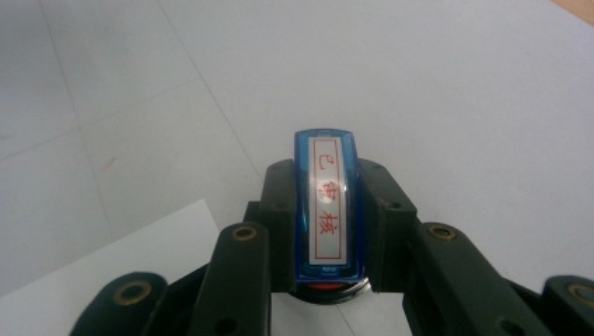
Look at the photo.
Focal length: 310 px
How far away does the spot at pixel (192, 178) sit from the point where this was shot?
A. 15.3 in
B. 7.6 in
B
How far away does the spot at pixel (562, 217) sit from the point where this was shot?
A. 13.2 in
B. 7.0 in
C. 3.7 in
B
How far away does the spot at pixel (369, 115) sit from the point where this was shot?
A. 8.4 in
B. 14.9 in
A
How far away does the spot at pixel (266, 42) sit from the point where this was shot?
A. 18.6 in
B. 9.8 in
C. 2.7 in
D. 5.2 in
B
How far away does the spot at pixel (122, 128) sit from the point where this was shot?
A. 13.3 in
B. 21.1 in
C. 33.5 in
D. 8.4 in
D
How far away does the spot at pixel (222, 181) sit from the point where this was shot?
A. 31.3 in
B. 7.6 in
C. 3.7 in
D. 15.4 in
B
